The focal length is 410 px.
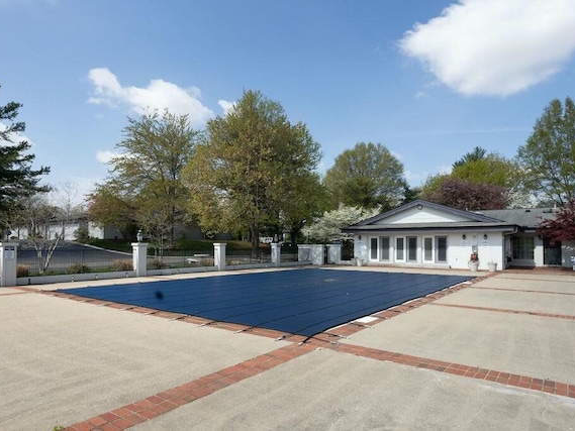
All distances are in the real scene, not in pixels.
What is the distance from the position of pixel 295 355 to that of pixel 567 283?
15.7 metres

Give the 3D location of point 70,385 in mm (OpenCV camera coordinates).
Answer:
(-2497, 1952, 4758)

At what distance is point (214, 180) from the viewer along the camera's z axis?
26883 millimetres

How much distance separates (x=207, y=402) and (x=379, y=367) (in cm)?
233

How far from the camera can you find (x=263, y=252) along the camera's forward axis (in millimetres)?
27771

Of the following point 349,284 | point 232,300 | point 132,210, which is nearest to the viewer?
point 232,300

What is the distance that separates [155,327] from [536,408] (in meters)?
6.33

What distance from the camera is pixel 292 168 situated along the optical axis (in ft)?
93.9

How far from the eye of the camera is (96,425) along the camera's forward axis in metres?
3.71

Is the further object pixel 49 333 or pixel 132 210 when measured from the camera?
pixel 132 210

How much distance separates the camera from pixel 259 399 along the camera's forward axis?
4310mm

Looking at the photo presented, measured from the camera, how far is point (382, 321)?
847 cm

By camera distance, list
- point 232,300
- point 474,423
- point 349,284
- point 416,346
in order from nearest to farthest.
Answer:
point 474,423, point 416,346, point 232,300, point 349,284

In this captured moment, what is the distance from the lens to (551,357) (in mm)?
5878

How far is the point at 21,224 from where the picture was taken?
72.4 ft

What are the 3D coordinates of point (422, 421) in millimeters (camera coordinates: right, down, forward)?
(1256, 1912, 3754)

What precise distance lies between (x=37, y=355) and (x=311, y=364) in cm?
397

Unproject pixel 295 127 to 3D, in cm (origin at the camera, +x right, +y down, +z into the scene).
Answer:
(58, -628, 2912)

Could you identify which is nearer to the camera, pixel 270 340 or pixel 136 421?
pixel 136 421

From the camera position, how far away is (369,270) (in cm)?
2321

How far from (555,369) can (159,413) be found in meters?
4.97

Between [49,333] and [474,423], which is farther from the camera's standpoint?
[49,333]

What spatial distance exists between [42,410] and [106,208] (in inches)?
1383
